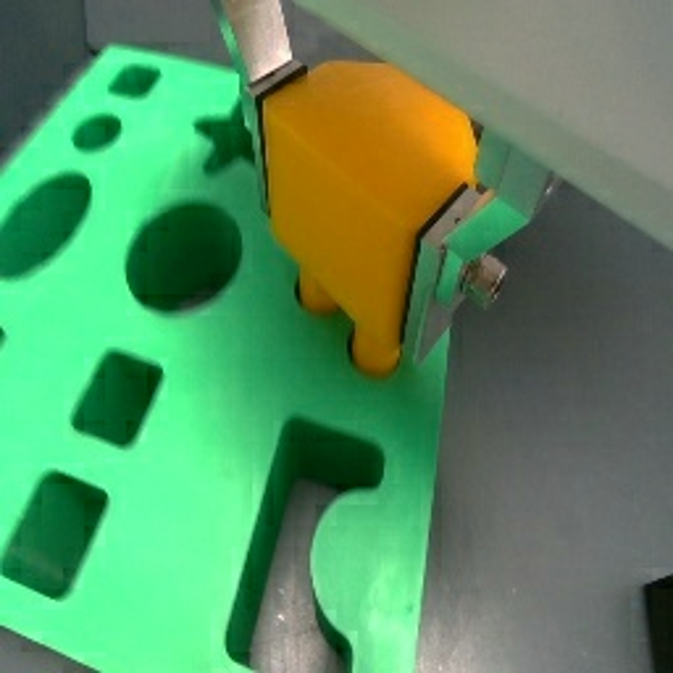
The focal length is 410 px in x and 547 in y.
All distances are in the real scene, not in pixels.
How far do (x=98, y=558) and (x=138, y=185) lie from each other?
13.5 centimetres

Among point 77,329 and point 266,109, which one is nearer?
point 266,109

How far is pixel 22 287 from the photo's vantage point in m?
0.176

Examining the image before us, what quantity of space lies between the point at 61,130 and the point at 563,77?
0.249 metres

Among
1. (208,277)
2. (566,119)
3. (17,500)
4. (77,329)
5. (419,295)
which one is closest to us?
(566,119)

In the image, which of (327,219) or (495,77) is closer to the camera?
(495,77)

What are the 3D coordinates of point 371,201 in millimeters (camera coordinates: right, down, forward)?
(12, -28, 112)

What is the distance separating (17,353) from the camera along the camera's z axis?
0.162 metres

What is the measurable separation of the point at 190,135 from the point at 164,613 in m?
0.177

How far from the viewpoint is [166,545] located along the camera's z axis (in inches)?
5.22

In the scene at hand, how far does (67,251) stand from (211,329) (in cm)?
7.8

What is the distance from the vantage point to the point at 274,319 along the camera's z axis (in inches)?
6.74

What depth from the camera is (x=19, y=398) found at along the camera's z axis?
15.4 centimetres

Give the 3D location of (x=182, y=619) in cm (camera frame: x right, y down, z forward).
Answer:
(-4.4, 6.4, 12.4)

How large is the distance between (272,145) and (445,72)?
0.244 ft

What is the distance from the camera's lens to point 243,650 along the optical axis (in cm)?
14.9

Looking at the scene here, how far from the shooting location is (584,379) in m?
0.219

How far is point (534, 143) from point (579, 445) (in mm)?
177

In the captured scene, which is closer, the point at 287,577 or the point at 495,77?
the point at 495,77

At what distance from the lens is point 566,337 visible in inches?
9.06

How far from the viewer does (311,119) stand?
12.6 cm

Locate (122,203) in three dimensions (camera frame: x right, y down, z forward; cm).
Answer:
(-10.1, -4.9, 19.9)

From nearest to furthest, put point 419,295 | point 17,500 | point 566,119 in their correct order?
point 566,119 → point 419,295 → point 17,500
